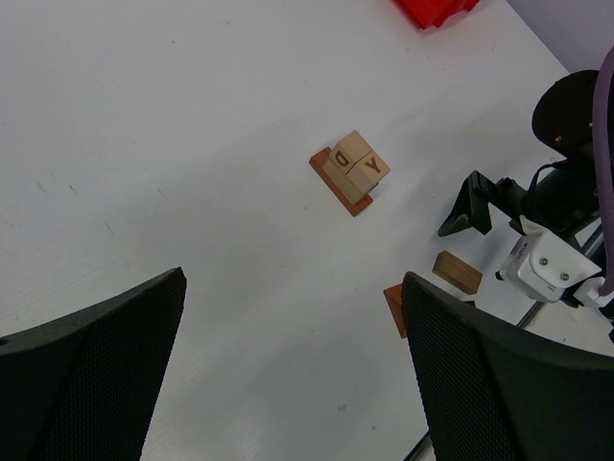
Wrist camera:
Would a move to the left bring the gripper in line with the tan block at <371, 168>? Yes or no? No.
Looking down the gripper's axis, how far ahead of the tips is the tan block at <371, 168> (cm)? The tan block at <371, 168> lies ahead of the gripper tips, along the gripper axis, by 22.9 cm.
